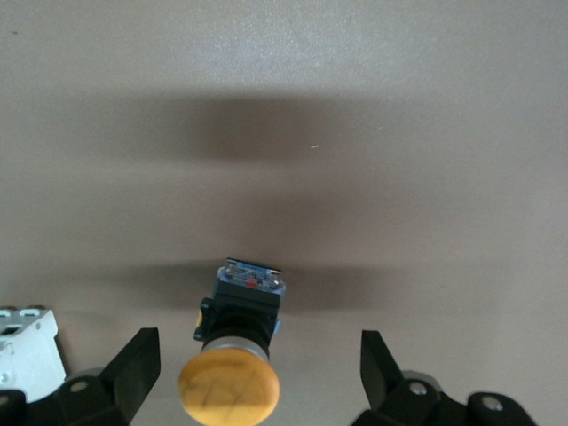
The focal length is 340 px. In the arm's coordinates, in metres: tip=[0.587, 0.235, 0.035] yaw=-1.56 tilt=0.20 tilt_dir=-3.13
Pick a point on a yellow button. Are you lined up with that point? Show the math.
Yellow button: at (229, 384)
Spot straight below the gripper: (263, 339)
Gap right in the image ≈ -0.011 m
Gap up in the image ≈ 0.008 m (measured in the arm's xy plane; from this camera angle, the point appears below the landing spot)
Image right, in the arm's axes = (cos(yaw), sin(yaw)) = (cos(-1.56), sin(-1.56)) = (0.011, -1.000)
Image up, in the arm's axes = (-sin(yaw), cos(yaw)) = (1.000, 0.011)
Move = gap right · image right + gap up · image up = -0.011 · (0.011, -1.000) + 0.008 · (1.000, 0.011) = (0.008, 0.011) m
New position = tip + move = (0.587, 0.235) + (0.008, 0.011) = (0.595, 0.246) m
Length of the move = √(0.008² + 0.011²) = 0.014 m
Lined up (within 0.02 m)? 0.014 < 0.02, so yes
